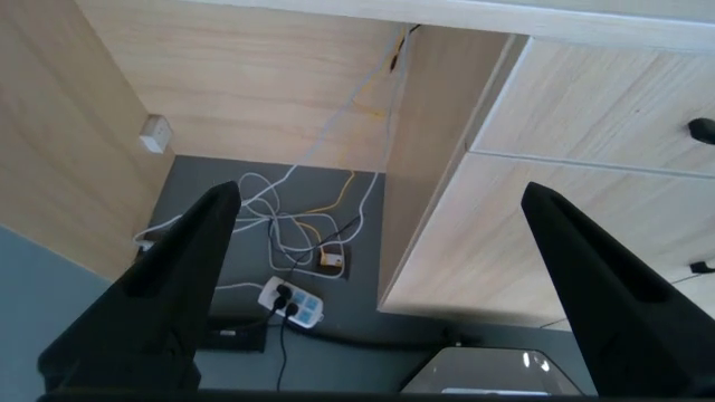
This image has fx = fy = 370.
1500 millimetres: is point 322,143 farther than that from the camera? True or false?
False.

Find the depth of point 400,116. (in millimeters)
Around 872 millimetres.

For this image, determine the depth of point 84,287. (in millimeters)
Around 965 millimetres.

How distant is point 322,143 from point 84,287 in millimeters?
Around 722 millimetres.

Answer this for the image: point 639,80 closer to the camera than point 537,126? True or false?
True.

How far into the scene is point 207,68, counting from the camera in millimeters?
Around 852 millimetres.

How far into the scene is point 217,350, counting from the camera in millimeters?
Around 912 millimetres.

